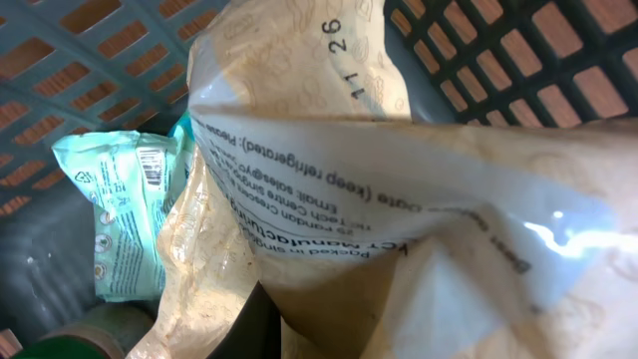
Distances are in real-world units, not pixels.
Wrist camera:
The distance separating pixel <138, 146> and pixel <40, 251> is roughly 13.4 centimetres.
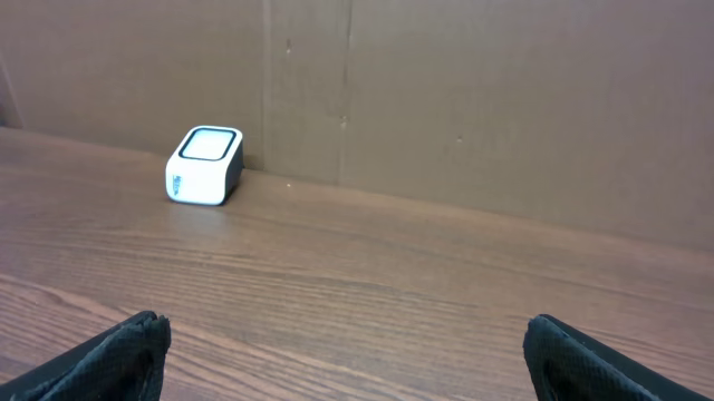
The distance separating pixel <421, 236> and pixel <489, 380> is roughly 23.8 centimetres.
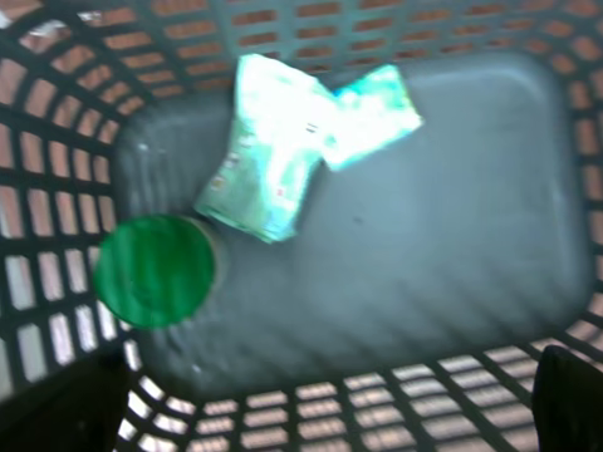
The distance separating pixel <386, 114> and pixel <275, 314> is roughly 17.2 centimetres.
